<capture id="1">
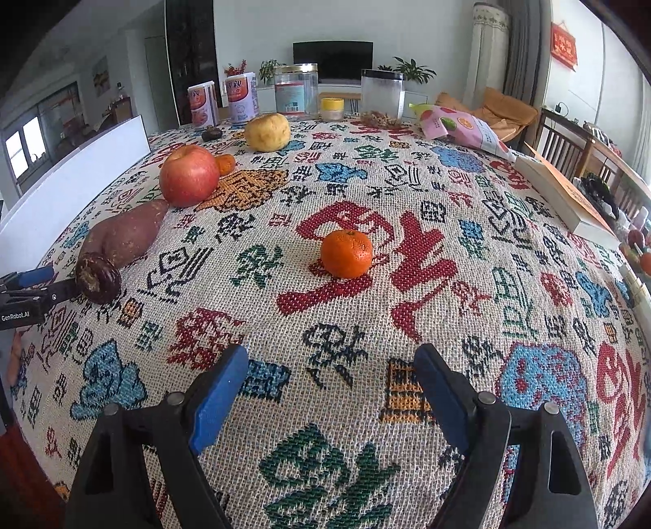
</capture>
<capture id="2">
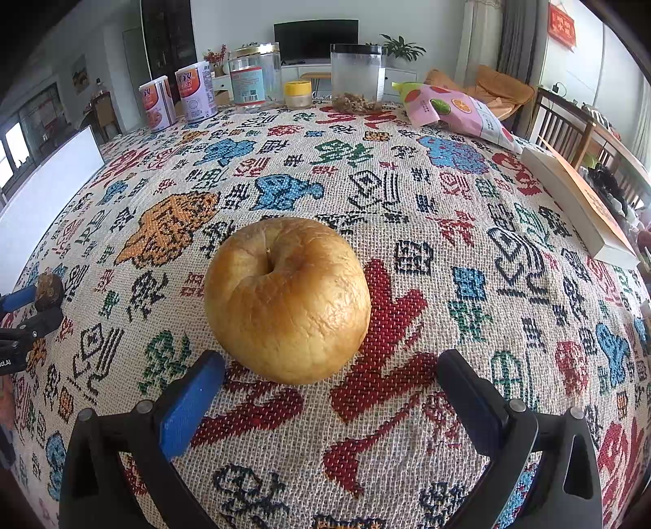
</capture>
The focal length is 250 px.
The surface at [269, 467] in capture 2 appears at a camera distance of 8.2 centimeters.
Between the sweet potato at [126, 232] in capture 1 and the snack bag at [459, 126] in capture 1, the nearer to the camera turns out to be the sweet potato.
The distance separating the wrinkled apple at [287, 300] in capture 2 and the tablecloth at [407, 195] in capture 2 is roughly 15.5 centimeters.
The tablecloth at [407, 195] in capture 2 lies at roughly 18.6 centimeters from the camera.
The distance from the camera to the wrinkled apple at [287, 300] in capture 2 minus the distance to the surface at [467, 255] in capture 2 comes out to -6.5 centimeters.
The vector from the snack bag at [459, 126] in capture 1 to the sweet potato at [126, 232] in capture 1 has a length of 48.7 centimeters.
